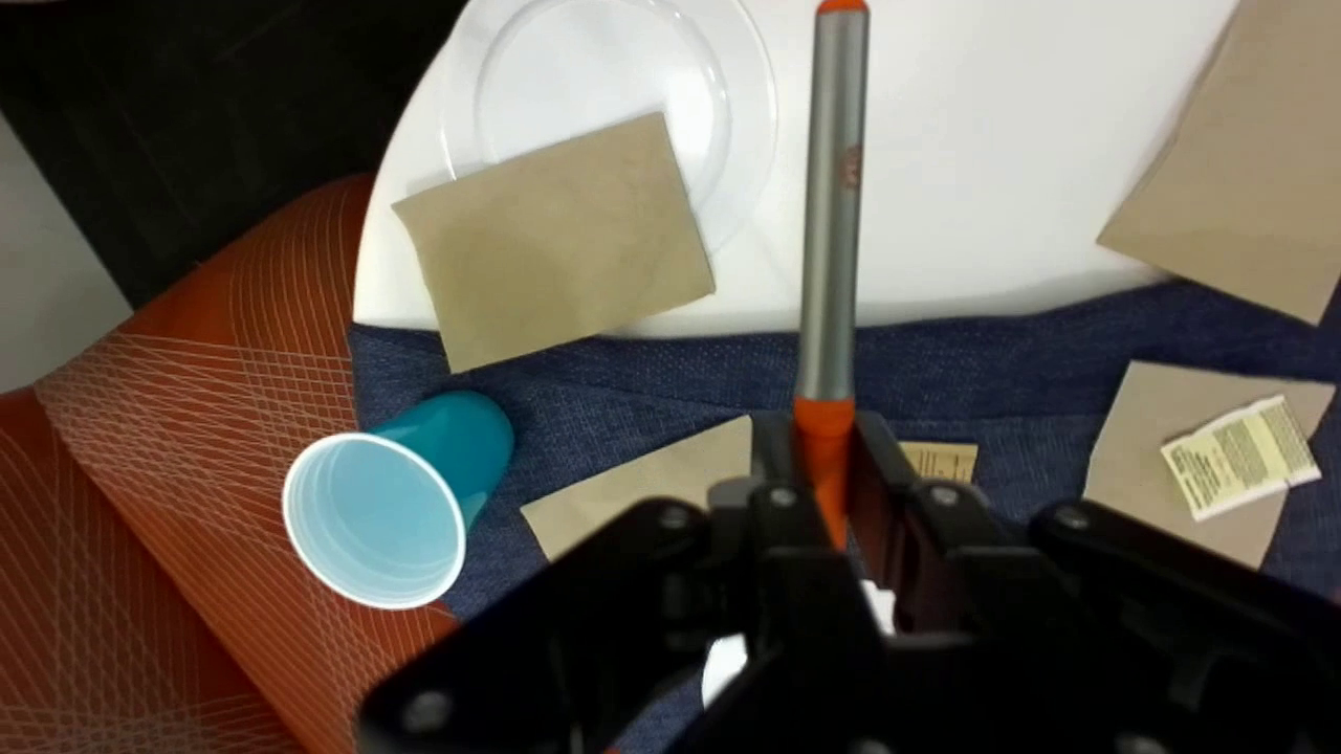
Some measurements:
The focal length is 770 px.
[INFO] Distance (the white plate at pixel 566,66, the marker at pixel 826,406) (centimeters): 30.7
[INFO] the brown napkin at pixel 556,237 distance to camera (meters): 0.424
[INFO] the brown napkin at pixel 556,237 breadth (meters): 0.104
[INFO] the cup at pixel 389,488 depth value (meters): 0.406
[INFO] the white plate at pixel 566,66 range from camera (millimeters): 401
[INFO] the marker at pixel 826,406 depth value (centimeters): 16.0
